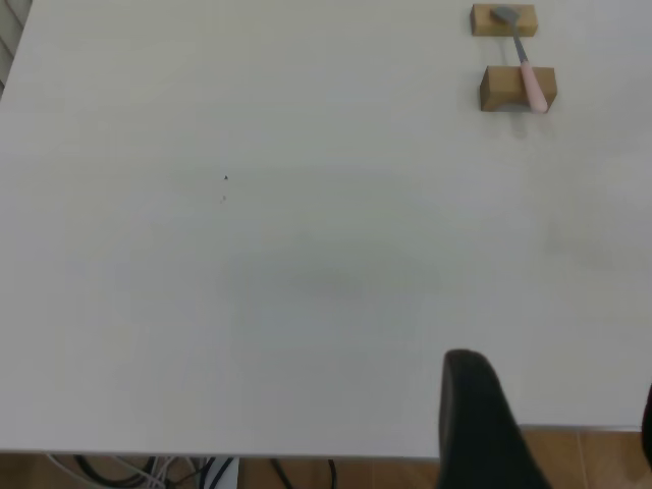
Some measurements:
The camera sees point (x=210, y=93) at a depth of 58cm.
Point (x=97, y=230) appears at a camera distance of 52cm.
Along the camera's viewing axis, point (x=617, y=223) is 53cm out.
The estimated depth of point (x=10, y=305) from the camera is 49cm.
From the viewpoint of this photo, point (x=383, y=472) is 136cm away.
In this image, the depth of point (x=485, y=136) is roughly 56cm.
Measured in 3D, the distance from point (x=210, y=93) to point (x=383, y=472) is 103cm.
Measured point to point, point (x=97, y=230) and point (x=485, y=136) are 35cm apart.
